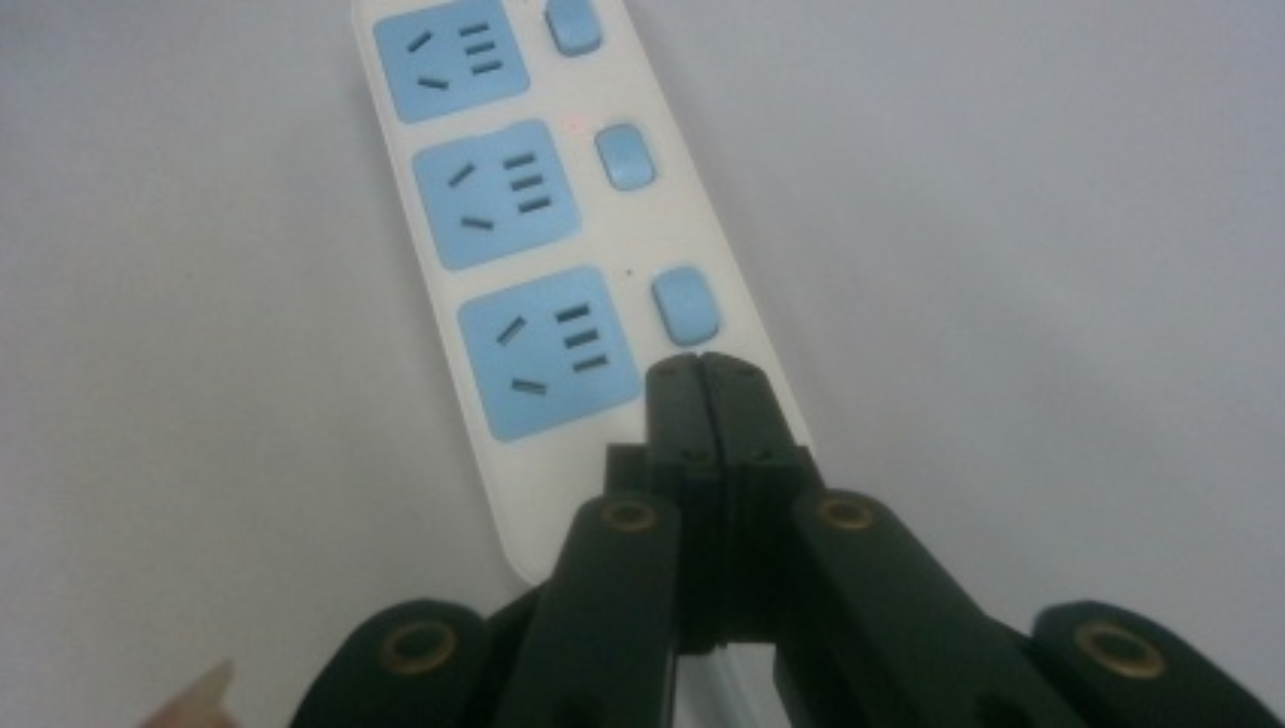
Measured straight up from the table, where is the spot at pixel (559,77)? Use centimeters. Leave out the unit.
3
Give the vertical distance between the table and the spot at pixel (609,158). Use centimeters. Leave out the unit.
3
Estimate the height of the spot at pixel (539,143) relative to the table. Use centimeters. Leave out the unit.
3
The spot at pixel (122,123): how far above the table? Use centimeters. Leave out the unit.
0
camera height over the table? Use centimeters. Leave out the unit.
17
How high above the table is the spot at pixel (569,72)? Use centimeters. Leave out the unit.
3
